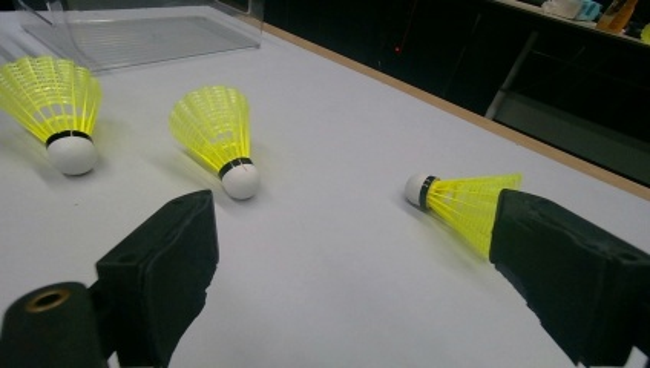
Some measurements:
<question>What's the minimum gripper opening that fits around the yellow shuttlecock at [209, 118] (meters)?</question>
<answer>0.046 m.</answer>
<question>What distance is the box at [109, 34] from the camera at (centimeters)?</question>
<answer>33.9 cm.</answer>
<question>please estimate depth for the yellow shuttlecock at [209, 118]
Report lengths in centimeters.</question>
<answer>24.1 cm.</answer>
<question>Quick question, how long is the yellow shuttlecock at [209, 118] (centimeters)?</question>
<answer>6.8 cm.</answer>
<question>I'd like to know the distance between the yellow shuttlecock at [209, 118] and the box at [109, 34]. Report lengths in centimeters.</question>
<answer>19.9 cm.</answer>
